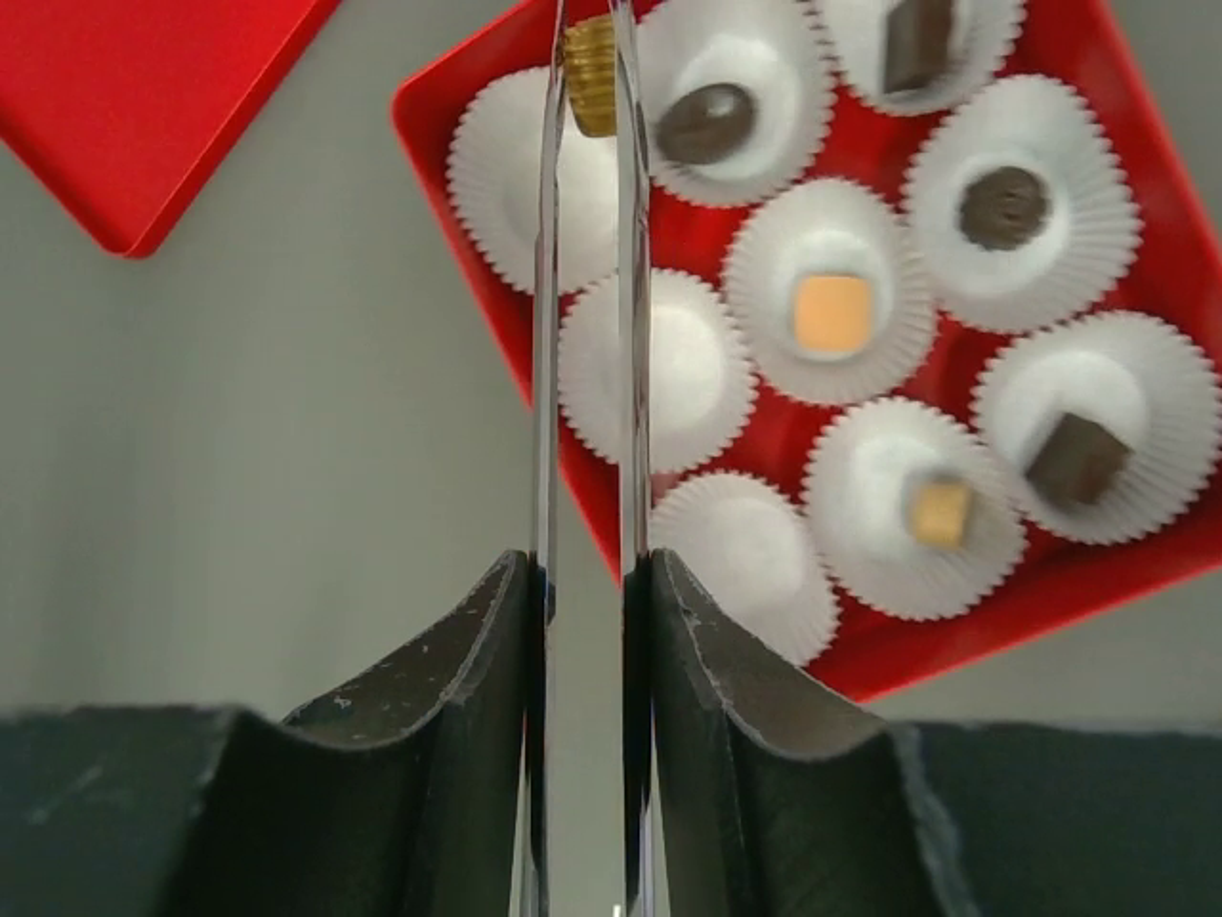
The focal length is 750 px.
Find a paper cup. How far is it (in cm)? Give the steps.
Location: (1037, 285)
Edges: (974, 100), (1064, 317)
Span in the image = √((1064 − 974)² + (317 − 100)²) = 235 px
Actual span ≈ 7.7 cm
Distance = focal length × actual span / span in the image = 750 × 7.7 / 235 = 24.6 cm
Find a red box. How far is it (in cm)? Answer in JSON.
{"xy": [1062, 583], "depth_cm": 24.4}
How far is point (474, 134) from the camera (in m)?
0.266
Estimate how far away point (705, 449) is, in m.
0.270
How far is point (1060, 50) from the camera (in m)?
0.231
